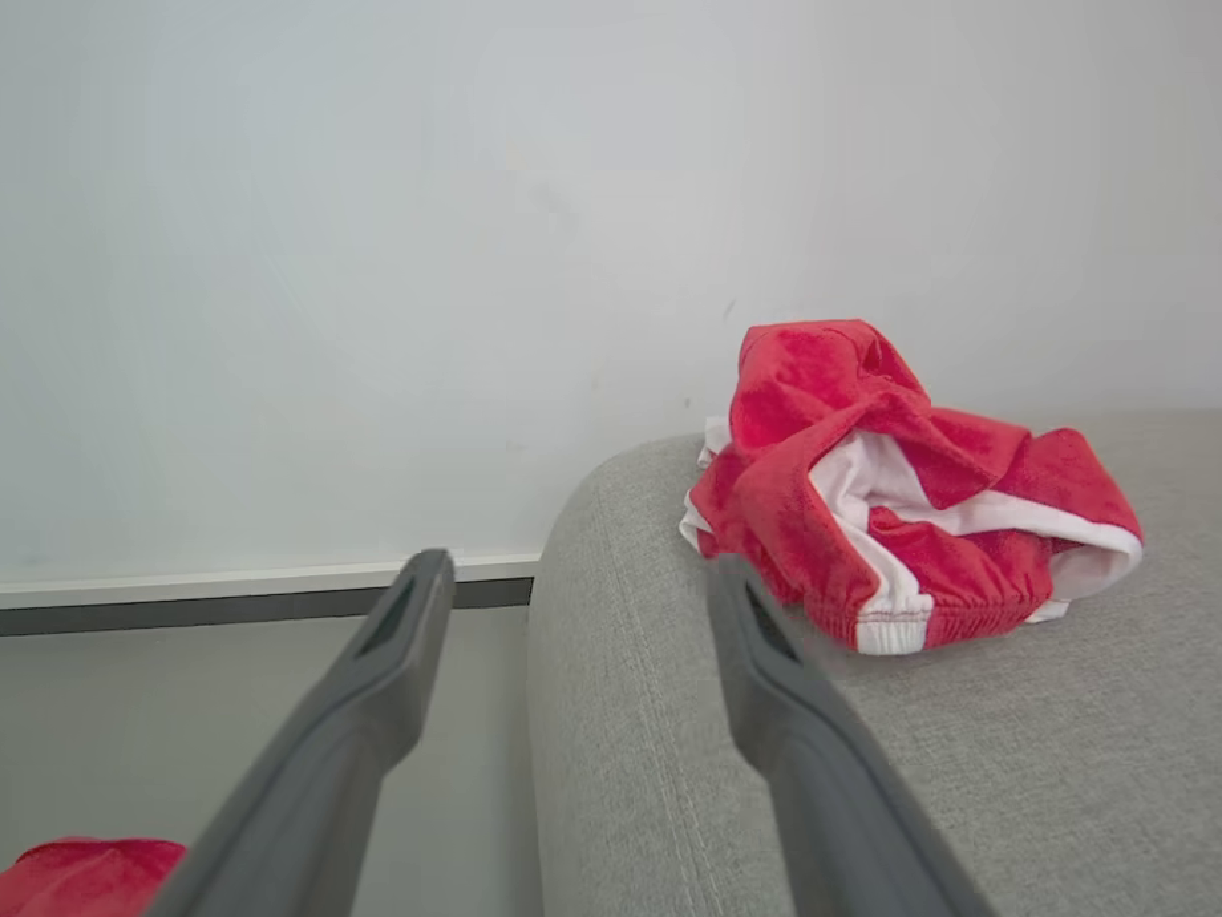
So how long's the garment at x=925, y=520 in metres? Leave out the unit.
0.138

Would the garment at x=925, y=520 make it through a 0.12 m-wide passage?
yes

